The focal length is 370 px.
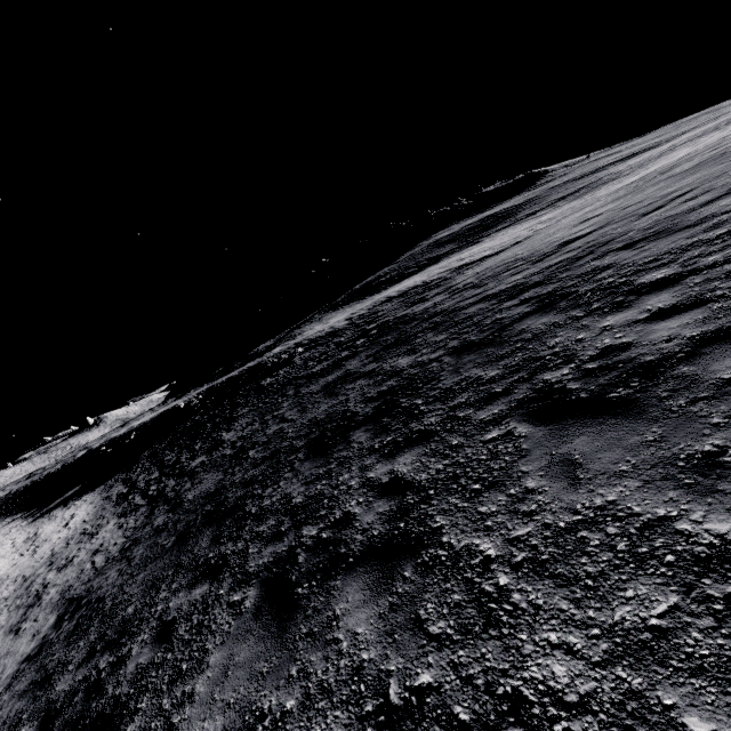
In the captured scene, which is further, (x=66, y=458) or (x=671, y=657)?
(x=66, y=458)

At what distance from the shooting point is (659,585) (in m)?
2.15

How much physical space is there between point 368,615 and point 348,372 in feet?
35.1

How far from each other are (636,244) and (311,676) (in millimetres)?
9101

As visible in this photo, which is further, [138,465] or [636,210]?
[138,465]

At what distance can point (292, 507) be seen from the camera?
21.6 feet

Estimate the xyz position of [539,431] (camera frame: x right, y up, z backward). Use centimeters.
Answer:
(195, -74, -409)

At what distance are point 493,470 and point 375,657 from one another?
209 cm

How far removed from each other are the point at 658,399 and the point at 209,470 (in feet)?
46.3

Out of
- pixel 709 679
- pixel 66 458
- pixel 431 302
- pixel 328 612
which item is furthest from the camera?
pixel 66 458

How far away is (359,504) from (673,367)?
404cm

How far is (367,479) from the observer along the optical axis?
18.8 feet

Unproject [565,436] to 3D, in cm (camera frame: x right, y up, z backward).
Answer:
(206, -73, -375)

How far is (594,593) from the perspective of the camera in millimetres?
2336

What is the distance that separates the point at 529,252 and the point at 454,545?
13477mm

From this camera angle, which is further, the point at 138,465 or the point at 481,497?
the point at 138,465

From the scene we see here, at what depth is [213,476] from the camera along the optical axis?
12719 millimetres

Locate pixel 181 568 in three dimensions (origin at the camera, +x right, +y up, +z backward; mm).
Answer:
(-3750, -4121, -7430)

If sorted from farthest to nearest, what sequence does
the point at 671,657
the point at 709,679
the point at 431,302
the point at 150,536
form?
the point at 431,302, the point at 150,536, the point at 671,657, the point at 709,679

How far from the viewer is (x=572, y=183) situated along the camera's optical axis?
44.4 meters

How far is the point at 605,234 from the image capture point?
9.75 m

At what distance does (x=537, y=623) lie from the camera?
2.40 metres

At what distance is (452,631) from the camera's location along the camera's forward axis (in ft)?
8.93
